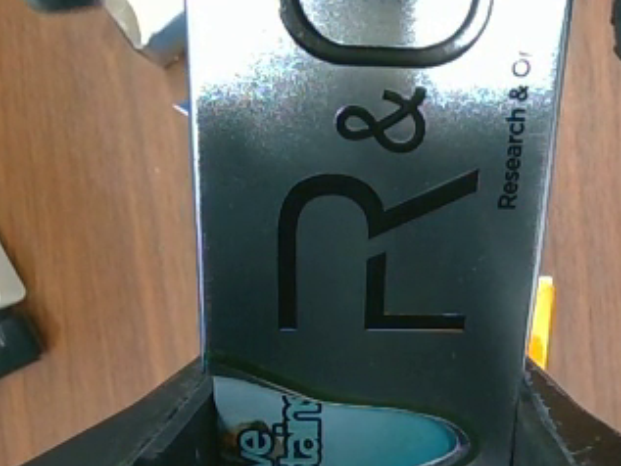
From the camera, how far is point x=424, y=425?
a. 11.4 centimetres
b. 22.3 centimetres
a
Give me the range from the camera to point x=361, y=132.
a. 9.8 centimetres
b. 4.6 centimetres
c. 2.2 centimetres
a
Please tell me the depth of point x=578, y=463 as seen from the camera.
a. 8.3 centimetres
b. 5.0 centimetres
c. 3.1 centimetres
a
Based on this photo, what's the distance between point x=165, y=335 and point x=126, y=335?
1.8 centimetres
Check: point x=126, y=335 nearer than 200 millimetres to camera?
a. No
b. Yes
a
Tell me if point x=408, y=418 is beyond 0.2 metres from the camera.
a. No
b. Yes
a
